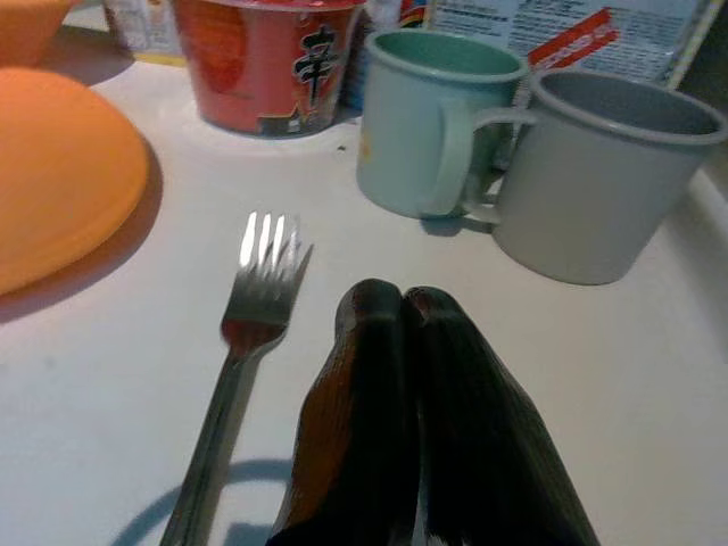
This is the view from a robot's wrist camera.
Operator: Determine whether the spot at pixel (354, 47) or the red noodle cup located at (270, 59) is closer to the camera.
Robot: the red noodle cup located at (270, 59)
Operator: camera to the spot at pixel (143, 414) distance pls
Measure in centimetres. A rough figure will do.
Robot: 15 cm
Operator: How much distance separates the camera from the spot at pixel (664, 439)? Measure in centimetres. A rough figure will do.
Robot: 16 cm
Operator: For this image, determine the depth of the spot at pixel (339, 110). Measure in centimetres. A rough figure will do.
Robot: 37 cm
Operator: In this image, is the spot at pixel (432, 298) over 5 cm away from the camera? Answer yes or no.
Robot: yes
